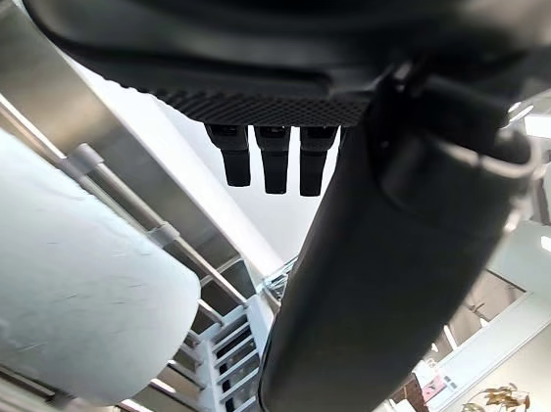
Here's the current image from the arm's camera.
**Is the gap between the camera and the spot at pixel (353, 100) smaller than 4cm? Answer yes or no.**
No.

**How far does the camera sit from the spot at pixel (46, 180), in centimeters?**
Approx. 13.6cm.

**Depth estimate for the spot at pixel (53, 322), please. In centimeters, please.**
Approx. 11.5cm.

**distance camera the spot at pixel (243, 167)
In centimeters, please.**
Approx. 15.8cm.

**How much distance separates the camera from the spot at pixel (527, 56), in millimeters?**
Approx. 39mm.

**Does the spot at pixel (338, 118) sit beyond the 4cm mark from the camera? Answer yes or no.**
Yes.

